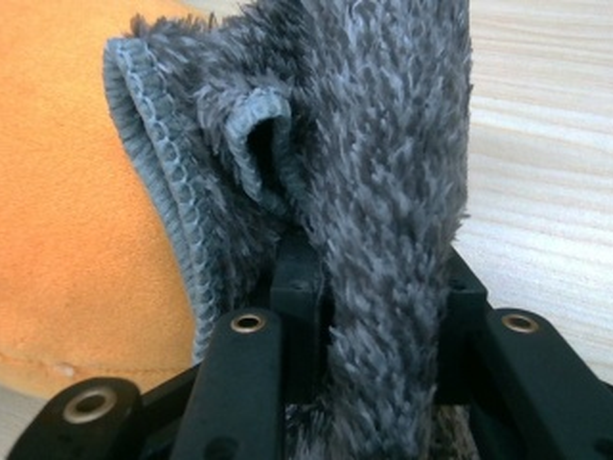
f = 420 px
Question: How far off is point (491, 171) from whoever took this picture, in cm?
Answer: Looks like 18.4 cm.

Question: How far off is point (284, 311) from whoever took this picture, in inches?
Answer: The depth is 2.9 in.

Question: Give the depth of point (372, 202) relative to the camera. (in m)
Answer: Somewhere near 0.068 m.

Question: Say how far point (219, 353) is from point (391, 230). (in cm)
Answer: That's roughly 3.3 cm.

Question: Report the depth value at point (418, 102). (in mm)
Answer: I'd estimate 67 mm.

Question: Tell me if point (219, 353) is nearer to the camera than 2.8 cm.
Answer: nope

